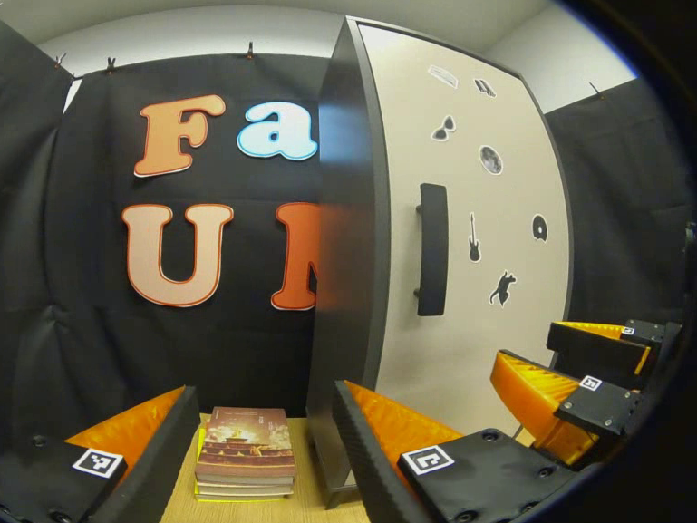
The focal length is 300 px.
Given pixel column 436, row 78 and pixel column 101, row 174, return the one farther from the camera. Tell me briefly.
Pixel column 101, row 174, by depth.
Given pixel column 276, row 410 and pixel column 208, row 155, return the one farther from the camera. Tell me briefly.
Pixel column 208, row 155, by depth.
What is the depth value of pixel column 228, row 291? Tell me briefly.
Around 732 mm.
